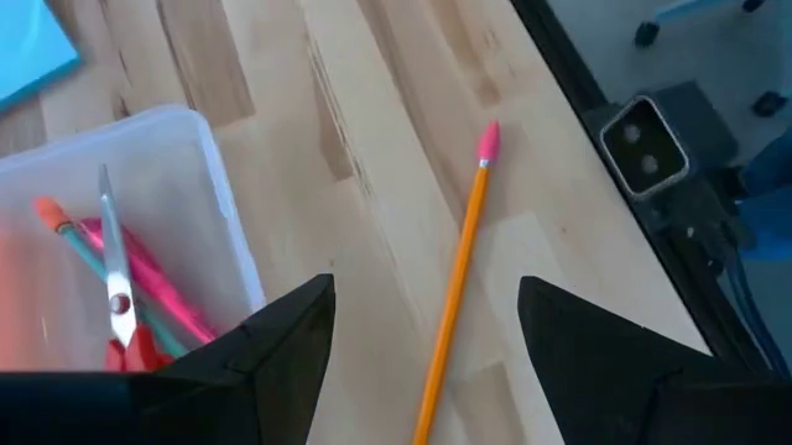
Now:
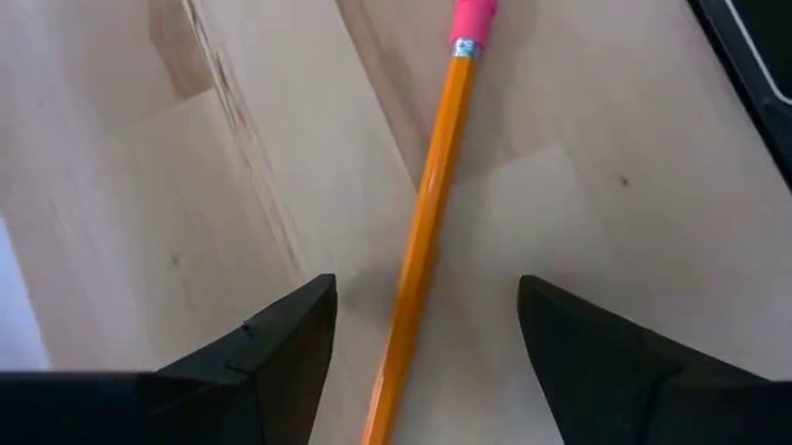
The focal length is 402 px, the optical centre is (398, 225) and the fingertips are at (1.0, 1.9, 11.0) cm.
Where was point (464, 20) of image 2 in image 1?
[484, 150]
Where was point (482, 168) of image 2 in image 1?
[493, 221]
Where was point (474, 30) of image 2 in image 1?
[489, 155]
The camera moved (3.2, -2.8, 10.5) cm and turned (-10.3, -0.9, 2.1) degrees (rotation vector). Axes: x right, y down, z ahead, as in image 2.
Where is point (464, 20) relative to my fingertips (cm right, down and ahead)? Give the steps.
Match in image 1: (484, 150)
Lens distortion: small
With the camera's turn undone = (484, 150) rotated by (10.3, 0.9, -2.1) degrees = (491, 68)
Disparity in y = 68 − 20 = 48 px
Pixels from centre = 68 − 225 = -157 px
Depth = (focal length × move down − pixels from centre × move ahead) ÷ disparity = (402 × (-2.8) − (-157) × 10.5) ÷ 48 = (-1125.6 − (-1648.5)) ÷ 48 = 522.9 ÷ 48 = 10.9 cm
Right of the camera = (x − centre x) × depth ÷ focal length = (464 − 398) × 10.9 ÷ 402 = 1.8 cm
Down from the camera = (y − centre y) × depth ÷ focal length = (20 − 225) × 10.9 ÷ 402 = -5.6 cm
Offset = (right, down, depth) − fingertips = (1.8, -5.6, 10.9) − (1.0, 1.9, 11.0) = (0.8, -7.5, -0.1) cm
Is that point where the fingertips would close? no
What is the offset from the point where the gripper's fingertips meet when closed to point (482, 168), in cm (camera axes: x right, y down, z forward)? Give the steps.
Match in image 1: (493, 221)
Lens distortion: small, but there's too little parallax to triangulate reliably
Depth ≈ 11.4 cm
Right of the camera = (x − centre x) × depth ÷ focal length = (482 − 398) × 11.4 ÷ 402 = 2.4 cm
Down from the camera = (y − centre y) × depth ÷ focal length = (168 − 225) × 11.4 ÷ 402 = -1.6 cm
Offset = (right, down, depth) − fingertips = (2.4, -1.6, 11.4) − (1.0, 1.9, 11.0) = (1.4, -3.5, 0.4) cm
Is that point where the fingertips would close? no
